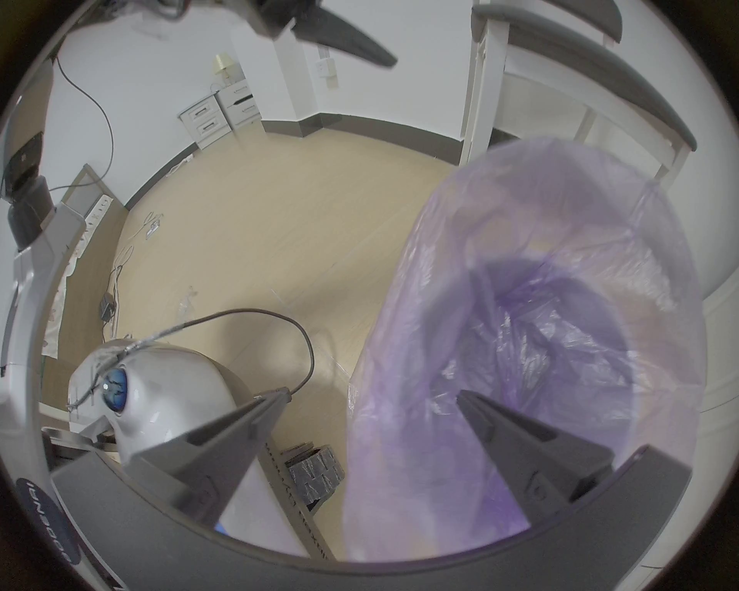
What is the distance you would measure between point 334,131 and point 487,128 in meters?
0.94

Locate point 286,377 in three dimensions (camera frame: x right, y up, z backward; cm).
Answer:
(-15.6, -15.4, -34.6)

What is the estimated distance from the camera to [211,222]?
0.62 metres

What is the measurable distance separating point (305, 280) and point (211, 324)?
274 mm

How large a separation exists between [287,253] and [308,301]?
158mm

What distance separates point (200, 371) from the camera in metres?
0.14

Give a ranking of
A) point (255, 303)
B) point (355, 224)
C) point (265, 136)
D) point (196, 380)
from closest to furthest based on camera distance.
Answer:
point (196, 380) < point (255, 303) < point (355, 224) < point (265, 136)

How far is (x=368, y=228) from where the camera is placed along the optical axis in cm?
48.7

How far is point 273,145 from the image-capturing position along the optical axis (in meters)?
0.88

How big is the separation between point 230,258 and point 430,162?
724mm

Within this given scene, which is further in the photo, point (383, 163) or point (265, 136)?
point (265, 136)

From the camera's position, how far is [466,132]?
1.518 ft

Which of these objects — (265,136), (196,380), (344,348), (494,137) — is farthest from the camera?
(265,136)

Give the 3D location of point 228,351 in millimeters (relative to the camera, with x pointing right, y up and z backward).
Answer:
(-316, -126, -381)

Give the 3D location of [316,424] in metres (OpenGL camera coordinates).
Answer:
(-0.092, -0.224, -0.304)

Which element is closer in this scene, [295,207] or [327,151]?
[295,207]

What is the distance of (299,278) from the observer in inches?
17.47

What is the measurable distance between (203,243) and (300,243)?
1.380 ft

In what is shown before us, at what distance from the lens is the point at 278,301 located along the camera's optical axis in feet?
1.39

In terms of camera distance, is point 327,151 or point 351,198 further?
point 327,151

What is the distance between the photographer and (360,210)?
522 mm

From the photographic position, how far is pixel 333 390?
33.0 cm

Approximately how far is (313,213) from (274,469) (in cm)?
57.1
